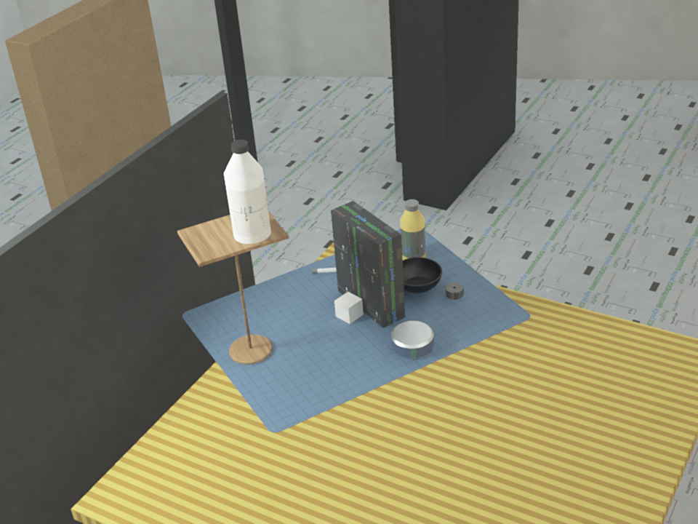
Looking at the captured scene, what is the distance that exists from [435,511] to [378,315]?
1.674ft

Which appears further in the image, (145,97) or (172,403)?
(145,97)

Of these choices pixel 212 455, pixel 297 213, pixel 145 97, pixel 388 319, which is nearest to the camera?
pixel 212 455

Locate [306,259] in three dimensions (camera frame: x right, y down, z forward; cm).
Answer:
(-16.5, -1.0, 398.9)

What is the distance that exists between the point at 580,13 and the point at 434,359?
334.5cm

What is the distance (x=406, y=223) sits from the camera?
2.246 metres

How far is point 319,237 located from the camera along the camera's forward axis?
4108 mm

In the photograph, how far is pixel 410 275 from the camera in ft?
7.390

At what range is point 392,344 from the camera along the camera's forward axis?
204.8cm

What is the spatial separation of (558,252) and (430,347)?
1994 millimetres

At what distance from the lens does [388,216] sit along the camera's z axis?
4202 millimetres

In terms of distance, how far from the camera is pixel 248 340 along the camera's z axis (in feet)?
6.795

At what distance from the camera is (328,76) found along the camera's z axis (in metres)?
5.342

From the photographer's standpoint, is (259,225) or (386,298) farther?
(386,298)

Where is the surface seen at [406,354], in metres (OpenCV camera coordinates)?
(0.112, 0.182, 2.026)

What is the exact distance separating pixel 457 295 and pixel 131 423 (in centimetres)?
78.4

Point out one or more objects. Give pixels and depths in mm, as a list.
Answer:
- can [412,340]: 2027 mm
- bottle [246,196]: 1832 mm

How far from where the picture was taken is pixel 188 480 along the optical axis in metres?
1.809
